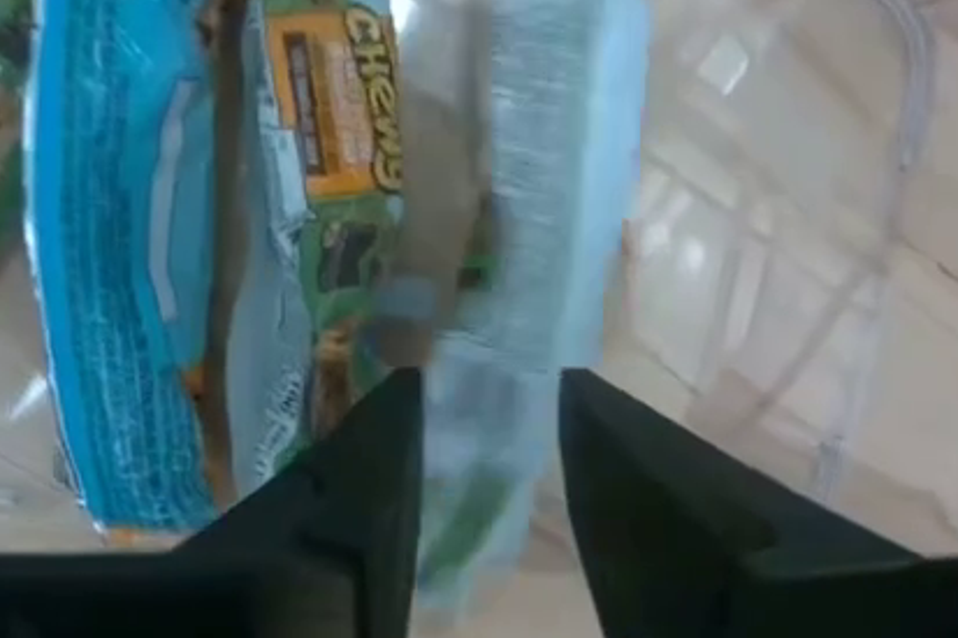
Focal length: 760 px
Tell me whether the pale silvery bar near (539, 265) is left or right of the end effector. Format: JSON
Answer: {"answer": "right"}
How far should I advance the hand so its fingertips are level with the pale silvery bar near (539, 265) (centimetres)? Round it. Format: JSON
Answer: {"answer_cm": 4}
